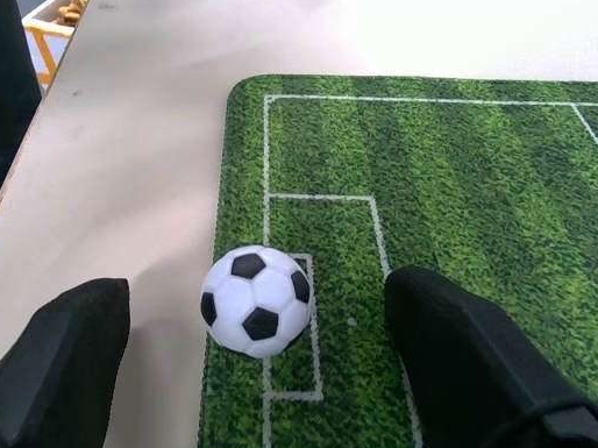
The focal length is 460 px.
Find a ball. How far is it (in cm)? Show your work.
Pixel: (256, 301)
Endpoints: (255, 246), (255, 357)
Size in pixels = 357 - 246 = 111 px
Actual size: about 2.2 cm
Depth = focal length * actual size / size in pixels = 460 * 2.2 / 111 = 9.1 cm
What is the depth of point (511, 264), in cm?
11.5
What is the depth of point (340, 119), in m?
0.15
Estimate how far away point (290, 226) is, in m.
0.12
